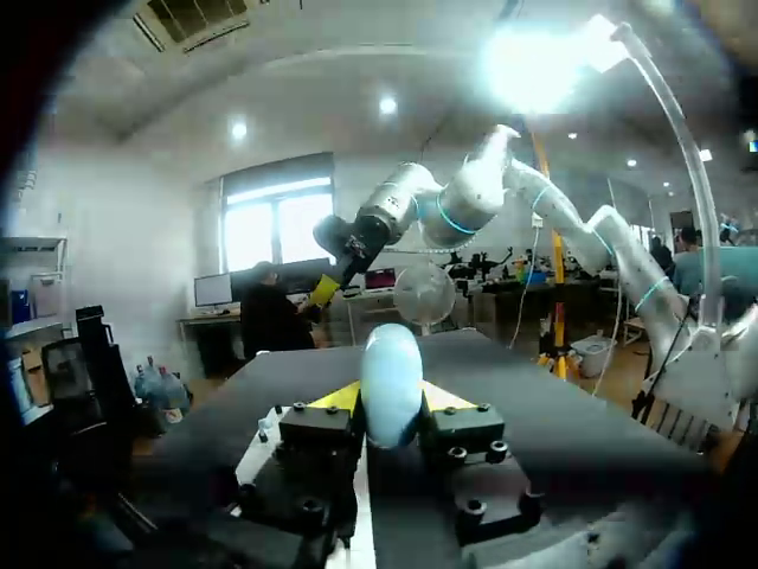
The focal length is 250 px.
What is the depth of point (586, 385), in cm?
117.5
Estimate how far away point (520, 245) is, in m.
2.856
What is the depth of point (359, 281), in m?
2.784
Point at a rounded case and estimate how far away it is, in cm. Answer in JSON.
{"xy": [391, 379], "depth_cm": 9.3}
